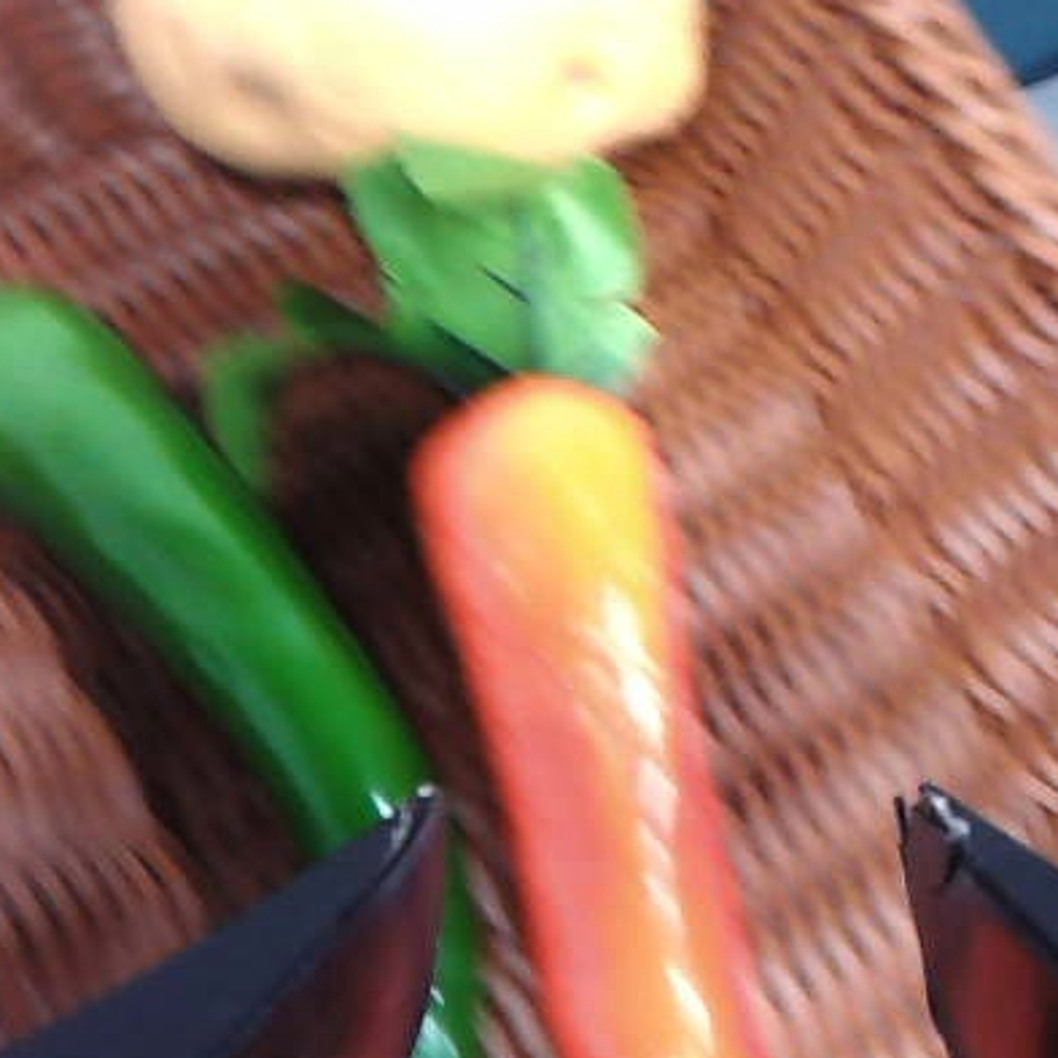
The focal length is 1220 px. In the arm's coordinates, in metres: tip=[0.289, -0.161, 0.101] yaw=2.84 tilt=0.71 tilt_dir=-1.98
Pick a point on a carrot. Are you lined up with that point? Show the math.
Carrot: at (593, 773)
Where the gripper would land if it went straight down: (654, 918)
Gap right in the picture ≈ -0.009 m
Gap up in the picture ≈ 0.019 m
Picture right, in the arm's axes = (cos(yaw), sin(yaw)) = (cos(2.84), sin(2.84)) = (-0.955, 0.297)
Picture up, in the arm's axes = (-sin(yaw), cos(yaw)) = (-0.297, -0.955)
Move = gap right × picture right + gap up × picture up = -0.009 × (-0.955, 0.297) + 0.019 × (-0.297, -0.955) = (0.003, -0.021) m
Target = tip + move = (0.289, -0.161) + (0.003, -0.021) = (0.292, -0.182) m
Distance to move = √(0.003² + (-0.021)²) = 0.021 m
Lined up (within 0.02 m)? 0.021 ≥ 0.02, so no
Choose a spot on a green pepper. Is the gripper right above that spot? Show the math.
Green pepper: at (152, 555)
Where the gripper would land if it went straight down: (654, 918)
Gap right in the picture ≈ -0.073 m
Gap up in the picture ≈ 0.051 m
Picture right, in the arm's axes = (cos(yaw), sin(yaw)) = (cos(2.84), sin(2.84)) = (-0.955, 0.297)
Picture up, in the arm's axes = (-sin(yaw), cos(yaw)) = (-0.297, -0.955)
Move = gap right × picture right + gap up × picture up = -0.073 × (-0.955, 0.297) + 0.051 × (-0.297, -0.955) = (0.055, -0.070) m
Target = tip + move = (0.289, -0.161) + (0.055, -0.070) = (0.344, -0.231) m
Distance to move = √(0.055² + (-0.070)²) = 0.089 m
Lined up (within 0.02 m)? 0.089 ≥ 0.02, so no
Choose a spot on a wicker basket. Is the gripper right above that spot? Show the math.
Wicker basket: at (1010, 666)
Where the gripper would land if it went straight down: (654, 918)
Gap right in the picture ≈ 0.064 m
Gap up in the picture ≈ 0.044 m
Picture right, in the arm's axes = (cos(yaw), sin(yaw)) = (cos(2.84), sin(2.84)) = (-0.955, 0.297)
Picture up, in the arm's axes = (-sin(yaw), cos(yaw)) = (-0.297, -0.955)
Move = gap right × picture right + gap up × picture up = 0.064 × (-0.955, 0.297) + 0.044 × (-0.297, -0.955) = (-0.074, -0.023) m
Target = tip + move = (0.289, -0.161) + (-0.074, -0.023) = (0.215, -0.184) m
Distance to move = √((-0.074)² + (-0.023)²) = 0.077 m
Lined up (within 0.02 m)? 0.077 ≥ 0.02, so no
